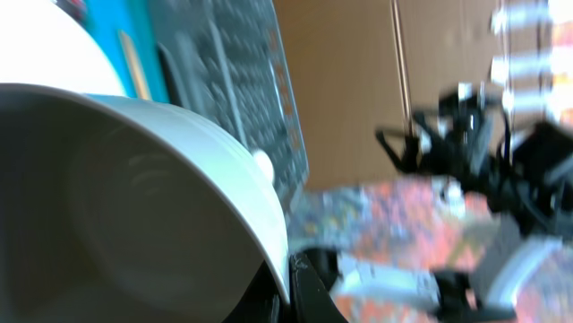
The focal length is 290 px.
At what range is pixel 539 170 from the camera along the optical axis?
36.0cm

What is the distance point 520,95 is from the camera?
908 millimetres

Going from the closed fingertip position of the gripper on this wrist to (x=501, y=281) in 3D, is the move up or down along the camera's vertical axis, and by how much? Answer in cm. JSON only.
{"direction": "down", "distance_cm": 16.3}

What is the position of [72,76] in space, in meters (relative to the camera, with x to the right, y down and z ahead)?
(-0.188, -0.075, 0.252)

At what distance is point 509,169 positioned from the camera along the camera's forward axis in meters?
0.37

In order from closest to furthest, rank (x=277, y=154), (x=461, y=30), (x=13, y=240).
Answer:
(x=13, y=240) < (x=277, y=154) < (x=461, y=30)

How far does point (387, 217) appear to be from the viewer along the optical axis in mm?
1055

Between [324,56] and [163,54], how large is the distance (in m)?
0.70

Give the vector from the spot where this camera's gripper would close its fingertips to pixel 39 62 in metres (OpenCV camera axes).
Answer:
(-0.195, -0.113, 0.132)

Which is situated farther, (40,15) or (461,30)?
(461,30)

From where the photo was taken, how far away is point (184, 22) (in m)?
0.36

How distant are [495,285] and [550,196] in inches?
7.86

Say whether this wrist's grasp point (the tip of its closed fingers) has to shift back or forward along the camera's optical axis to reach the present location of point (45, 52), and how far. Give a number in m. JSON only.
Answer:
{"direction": "forward", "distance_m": 0.137}

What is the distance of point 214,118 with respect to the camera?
392 millimetres

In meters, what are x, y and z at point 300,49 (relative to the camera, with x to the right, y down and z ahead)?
(0.044, -0.384, 0.992)

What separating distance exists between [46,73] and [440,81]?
39.53 inches

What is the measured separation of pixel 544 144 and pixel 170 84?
47.7 cm

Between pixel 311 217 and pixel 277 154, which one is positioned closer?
pixel 277 154

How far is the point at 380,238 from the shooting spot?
1.07 metres

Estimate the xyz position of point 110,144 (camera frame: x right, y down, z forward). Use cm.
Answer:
(-6.5, -0.6, 10.6)

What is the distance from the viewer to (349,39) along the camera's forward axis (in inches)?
37.62

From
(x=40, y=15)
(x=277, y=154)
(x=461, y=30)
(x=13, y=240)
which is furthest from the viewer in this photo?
(x=461, y=30)

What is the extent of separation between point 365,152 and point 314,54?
38.0 cm

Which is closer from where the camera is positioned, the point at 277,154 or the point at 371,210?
the point at 277,154

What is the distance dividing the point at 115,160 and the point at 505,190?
44.0 cm

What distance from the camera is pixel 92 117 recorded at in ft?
0.32

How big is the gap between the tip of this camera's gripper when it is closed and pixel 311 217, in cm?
103.1
